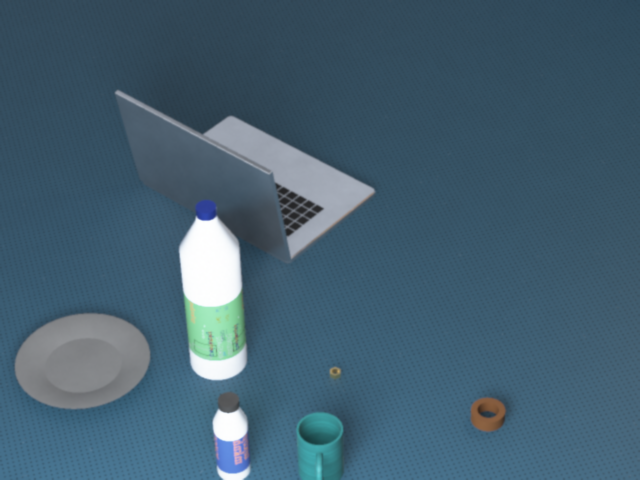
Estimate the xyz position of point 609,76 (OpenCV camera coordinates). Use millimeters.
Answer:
(533, -301, 3423)

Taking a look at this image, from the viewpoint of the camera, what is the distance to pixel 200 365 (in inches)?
112.26

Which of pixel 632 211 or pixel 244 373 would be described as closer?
pixel 244 373

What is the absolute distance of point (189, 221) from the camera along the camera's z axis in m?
3.144

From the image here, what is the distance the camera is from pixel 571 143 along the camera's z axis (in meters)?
3.277

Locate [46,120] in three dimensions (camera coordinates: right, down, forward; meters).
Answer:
(-0.495, -0.216, 3.365)

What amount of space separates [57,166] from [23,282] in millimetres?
301

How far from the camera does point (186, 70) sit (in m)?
3.470

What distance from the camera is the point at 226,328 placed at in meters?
2.795

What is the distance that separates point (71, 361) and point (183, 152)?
39.8cm

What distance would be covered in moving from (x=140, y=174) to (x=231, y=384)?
0.514 metres

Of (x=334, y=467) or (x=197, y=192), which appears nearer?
(x=334, y=467)

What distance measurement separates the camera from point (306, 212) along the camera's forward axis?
10.286 feet

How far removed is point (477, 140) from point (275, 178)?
372mm

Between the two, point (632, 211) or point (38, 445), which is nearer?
point (38, 445)

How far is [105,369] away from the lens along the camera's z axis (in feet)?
9.440

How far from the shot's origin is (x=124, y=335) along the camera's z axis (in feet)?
9.588
